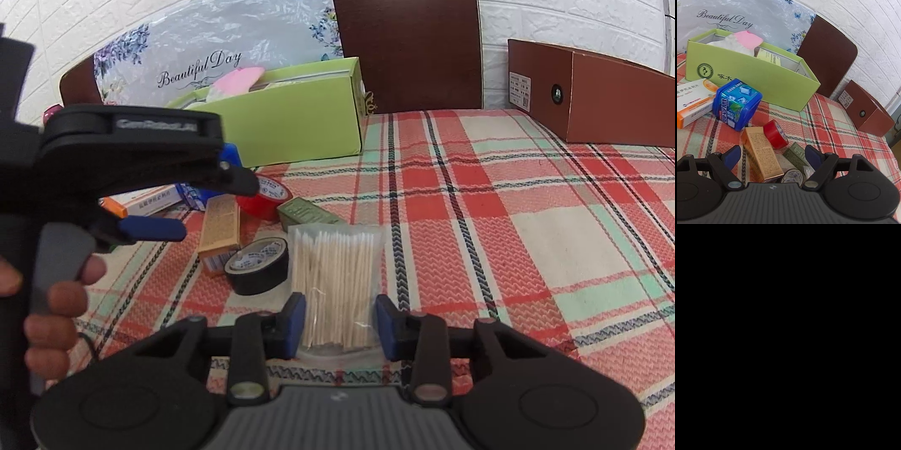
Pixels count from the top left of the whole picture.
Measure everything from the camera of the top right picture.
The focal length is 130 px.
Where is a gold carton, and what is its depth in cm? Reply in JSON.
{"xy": [762, 154], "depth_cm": 16.4}
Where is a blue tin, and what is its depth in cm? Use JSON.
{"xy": [735, 104], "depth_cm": 16.7}
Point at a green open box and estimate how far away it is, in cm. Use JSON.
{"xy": [746, 79], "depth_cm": 23.6}
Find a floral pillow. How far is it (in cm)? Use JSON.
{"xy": [732, 19], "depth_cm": 27.3}
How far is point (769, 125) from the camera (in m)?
0.188
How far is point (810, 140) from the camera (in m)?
0.261
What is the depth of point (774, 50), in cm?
34.0
